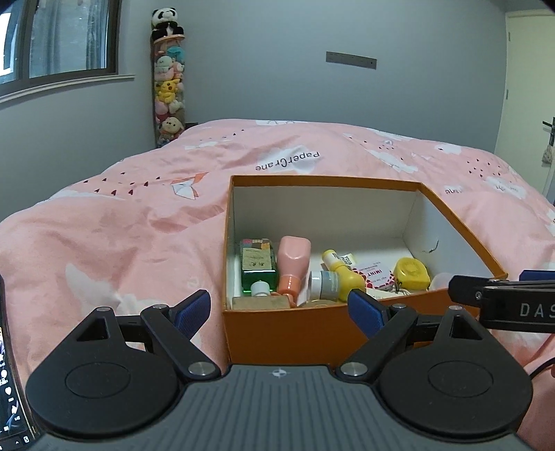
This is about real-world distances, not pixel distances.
Please compute the straight-line distance between the spot at (170,225) and the spot at (365,195). Tell me briefly.

~30.2 cm

What distance is the spot at (466,233) from the camera at? Tell me briefly.

27.1 cm, roughly.

need distance the spot at (72,319) to the spot at (256,272)
Tell me briefly.

The distance is about 21.4 cm.

how about the spot at (256,272), is it farther than 20 cm from the camera
Reply YES or NO.

YES

Camera-to-spot at (72,319) range? Tell me briefly.

Maybe 14.8 cm.

